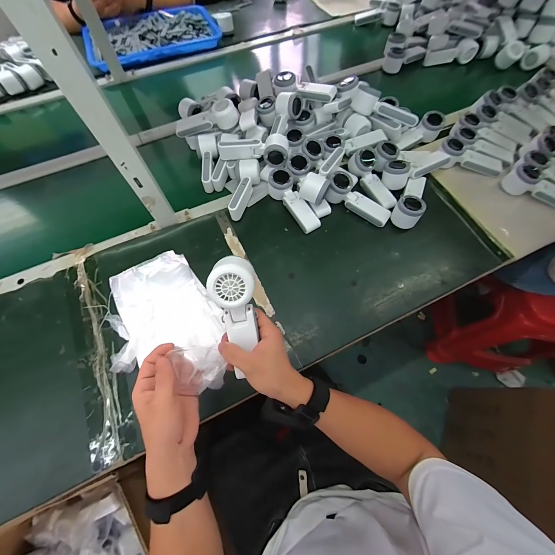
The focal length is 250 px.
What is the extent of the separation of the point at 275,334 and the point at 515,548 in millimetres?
281

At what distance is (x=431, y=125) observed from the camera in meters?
0.661

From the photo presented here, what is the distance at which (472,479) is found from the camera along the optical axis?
28.9 cm

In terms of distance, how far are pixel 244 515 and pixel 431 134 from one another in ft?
3.322

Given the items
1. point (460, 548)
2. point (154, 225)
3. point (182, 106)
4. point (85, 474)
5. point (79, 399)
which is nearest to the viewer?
point (460, 548)

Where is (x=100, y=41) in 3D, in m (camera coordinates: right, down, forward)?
(-0.555, -0.739, 0.793)

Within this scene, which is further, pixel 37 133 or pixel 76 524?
pixel 37 133

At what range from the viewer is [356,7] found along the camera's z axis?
3.400ft

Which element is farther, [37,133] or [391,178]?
[37,133]

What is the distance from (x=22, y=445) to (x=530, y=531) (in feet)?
2.242

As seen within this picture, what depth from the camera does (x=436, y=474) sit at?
0.292 m

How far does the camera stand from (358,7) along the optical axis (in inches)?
40.76

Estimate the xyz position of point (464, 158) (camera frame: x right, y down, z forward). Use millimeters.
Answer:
(466, -296, 629)

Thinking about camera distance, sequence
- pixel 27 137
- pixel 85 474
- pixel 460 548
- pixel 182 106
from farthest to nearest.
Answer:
pixel 27 137 > pixel 182 106 > pixel 85 474 > pixel 460 548

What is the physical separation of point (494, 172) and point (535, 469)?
73.8 centimetres

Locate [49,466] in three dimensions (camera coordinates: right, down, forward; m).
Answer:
(-0.362, 0.299, 0.401)

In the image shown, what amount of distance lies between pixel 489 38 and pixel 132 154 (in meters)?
1.161

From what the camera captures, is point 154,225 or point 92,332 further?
point 154,225

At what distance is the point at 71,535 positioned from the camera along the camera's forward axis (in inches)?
23.36

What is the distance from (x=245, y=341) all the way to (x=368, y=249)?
37.1 centimetres

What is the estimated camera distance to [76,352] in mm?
478

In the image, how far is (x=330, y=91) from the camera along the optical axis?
64.9 cm

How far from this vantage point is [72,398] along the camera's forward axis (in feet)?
1.447
